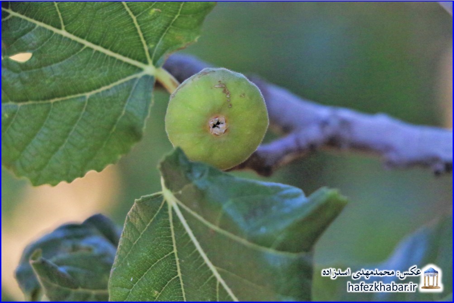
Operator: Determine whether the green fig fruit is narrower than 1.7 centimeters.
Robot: no
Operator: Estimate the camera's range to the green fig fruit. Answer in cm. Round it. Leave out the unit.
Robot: 23
